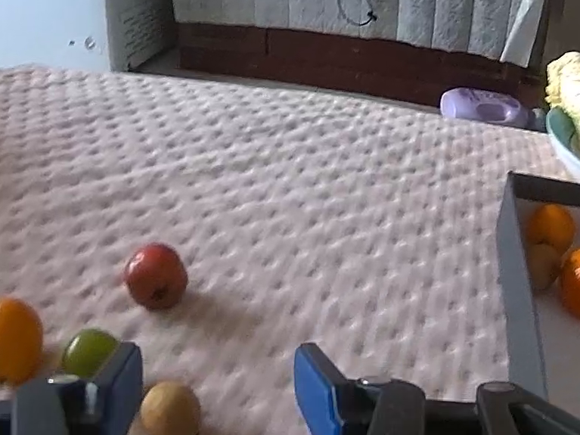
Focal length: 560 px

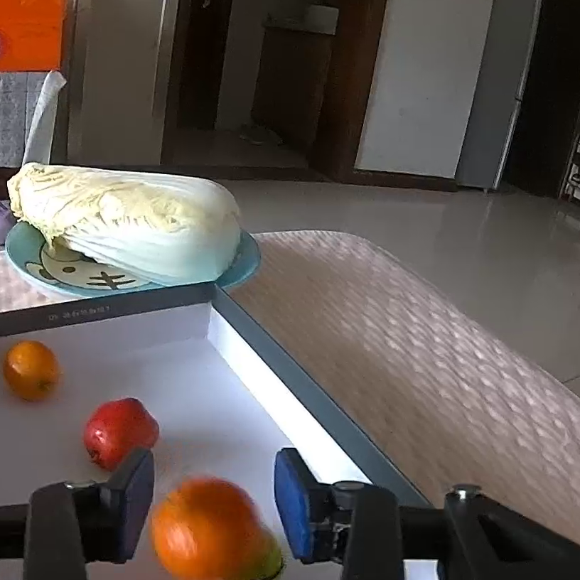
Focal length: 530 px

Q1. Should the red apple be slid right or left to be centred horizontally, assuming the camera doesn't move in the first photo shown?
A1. right

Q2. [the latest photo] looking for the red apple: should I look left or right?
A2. left

